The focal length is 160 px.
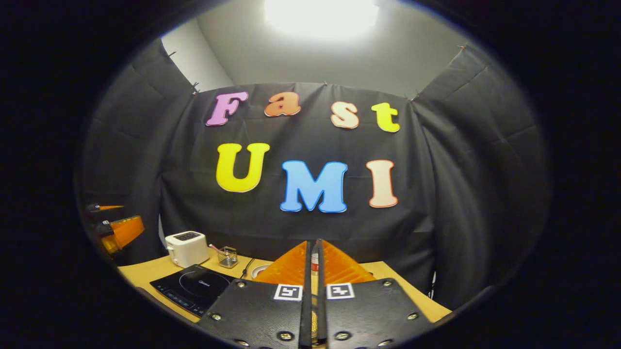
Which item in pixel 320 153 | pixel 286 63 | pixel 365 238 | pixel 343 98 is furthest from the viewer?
pixel 286 63

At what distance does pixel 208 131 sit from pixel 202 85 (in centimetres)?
132.3

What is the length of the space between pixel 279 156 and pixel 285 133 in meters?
0.172

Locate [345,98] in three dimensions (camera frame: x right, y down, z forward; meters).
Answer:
(0.248, -0.668, 0.984)

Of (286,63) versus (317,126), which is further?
(286,63)

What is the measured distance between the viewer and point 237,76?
6.366 ft

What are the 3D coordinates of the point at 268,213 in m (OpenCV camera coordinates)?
(-0.228, 0.211, 0.776)

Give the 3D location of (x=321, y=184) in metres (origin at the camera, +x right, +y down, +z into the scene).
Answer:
(0.053, 0.040, 0.818)

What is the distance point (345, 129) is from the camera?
904 mm

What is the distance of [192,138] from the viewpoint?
2.617ft

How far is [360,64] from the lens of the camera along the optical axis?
1630mm

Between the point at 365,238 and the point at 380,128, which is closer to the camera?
the point at 365,238

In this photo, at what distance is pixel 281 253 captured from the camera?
0.735 m

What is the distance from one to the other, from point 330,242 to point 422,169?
0.707 m

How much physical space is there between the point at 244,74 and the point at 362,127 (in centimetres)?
244.7

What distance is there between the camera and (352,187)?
2.671 ft

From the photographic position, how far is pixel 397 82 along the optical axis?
1775 mm

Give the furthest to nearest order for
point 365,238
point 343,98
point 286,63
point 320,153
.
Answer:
point 286,63
point 343,98
point 320,153
point 365,238

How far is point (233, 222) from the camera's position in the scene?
0.757 m

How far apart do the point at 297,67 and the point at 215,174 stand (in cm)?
226.5

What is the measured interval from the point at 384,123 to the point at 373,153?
0.292 m

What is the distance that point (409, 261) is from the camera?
25.04 inches

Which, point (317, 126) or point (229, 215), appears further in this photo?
point (317, 126)
